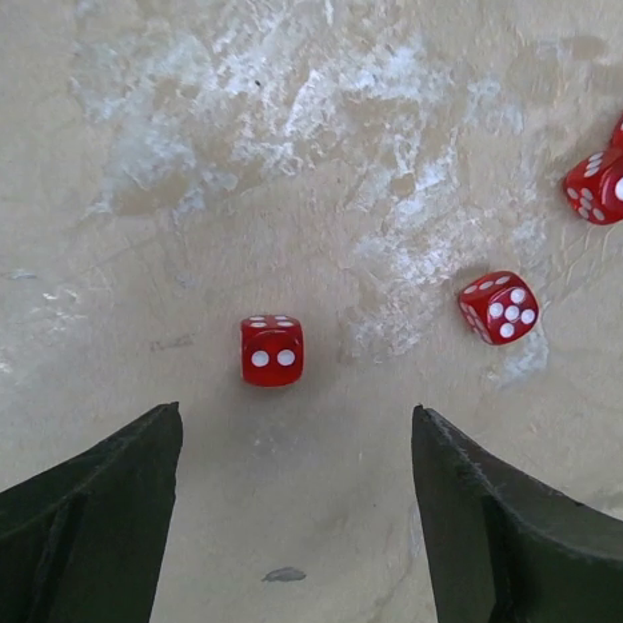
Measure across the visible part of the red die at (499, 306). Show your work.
Real span ≈ 2.2 cm
Edge pixels: (480, 277), (520, 337)
Span in the image = √((520 - 480)² + (337 - 277)²) = 72 px
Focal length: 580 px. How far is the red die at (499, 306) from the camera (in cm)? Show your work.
Depth = focal length · real span / span in the image = 580 · 2.2 / 72 = 17.7 cm
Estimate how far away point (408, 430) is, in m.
0.194
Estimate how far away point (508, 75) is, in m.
0.172
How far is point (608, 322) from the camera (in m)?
0.199
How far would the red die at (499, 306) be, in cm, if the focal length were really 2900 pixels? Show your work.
Depth = focal length · real span / span in the image = 2900 · 2.2 / 72 = 88.6 cm
